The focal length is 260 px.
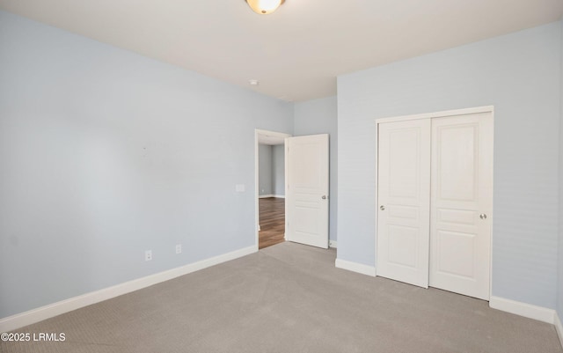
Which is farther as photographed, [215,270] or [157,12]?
[215,270]

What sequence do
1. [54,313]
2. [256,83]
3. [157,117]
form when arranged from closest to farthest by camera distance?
[54,313] < [157,117] < [256,83]

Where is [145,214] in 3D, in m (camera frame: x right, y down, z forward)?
(-1.68, 0.47, 3.23)

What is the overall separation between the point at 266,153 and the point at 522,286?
35.1ft

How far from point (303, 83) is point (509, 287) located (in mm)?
3591

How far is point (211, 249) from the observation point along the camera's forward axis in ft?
13.0

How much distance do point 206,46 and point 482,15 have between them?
2706mm

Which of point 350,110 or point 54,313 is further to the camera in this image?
point 350,110

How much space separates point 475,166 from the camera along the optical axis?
9.59 feet

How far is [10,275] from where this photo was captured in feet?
7.67

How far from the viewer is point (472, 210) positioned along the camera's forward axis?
2.96 meters

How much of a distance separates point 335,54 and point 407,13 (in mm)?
924

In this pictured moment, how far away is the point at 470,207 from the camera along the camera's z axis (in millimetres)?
2971

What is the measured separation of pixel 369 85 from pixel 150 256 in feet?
12.0

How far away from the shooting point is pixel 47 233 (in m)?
2.53

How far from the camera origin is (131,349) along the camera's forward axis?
6.87 feet

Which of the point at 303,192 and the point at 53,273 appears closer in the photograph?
the point at 53,273

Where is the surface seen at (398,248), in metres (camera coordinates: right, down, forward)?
(1.53, 0.95, 3.43)

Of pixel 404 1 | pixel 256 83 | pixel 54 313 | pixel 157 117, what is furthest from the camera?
pixel 256 83

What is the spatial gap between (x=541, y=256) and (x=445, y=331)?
1.22 metres

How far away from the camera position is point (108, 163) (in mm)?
2924

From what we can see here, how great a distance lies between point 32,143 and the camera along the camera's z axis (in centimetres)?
245

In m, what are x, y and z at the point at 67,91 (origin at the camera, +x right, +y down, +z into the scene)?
(-2.17, -0.86, 2.64)
